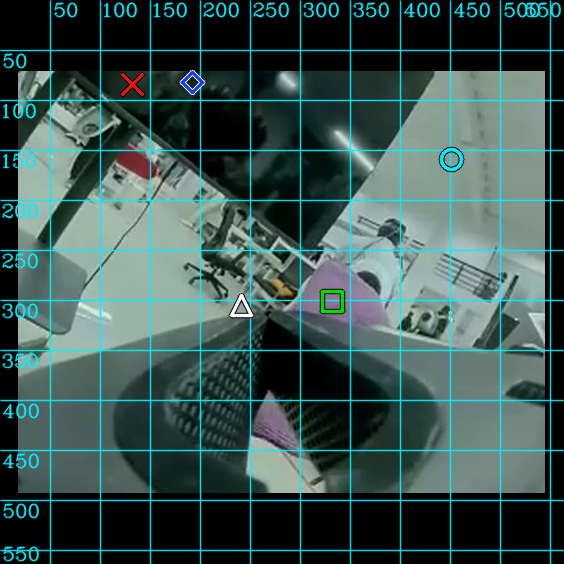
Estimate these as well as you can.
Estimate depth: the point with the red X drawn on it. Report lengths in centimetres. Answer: About 37.0 cm.
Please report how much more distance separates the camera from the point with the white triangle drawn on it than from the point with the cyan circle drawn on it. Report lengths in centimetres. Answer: Just about 112.6 cm.
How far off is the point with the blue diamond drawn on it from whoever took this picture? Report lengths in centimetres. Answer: Estimated at 41.1 cm.
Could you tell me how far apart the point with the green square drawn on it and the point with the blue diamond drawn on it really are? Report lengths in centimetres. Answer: Best guess: 49.3 cm.
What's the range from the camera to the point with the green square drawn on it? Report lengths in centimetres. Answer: Estimated at 21.7 cm.
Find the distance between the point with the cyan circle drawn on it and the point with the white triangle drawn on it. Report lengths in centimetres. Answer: Approximately 314.0 cm.
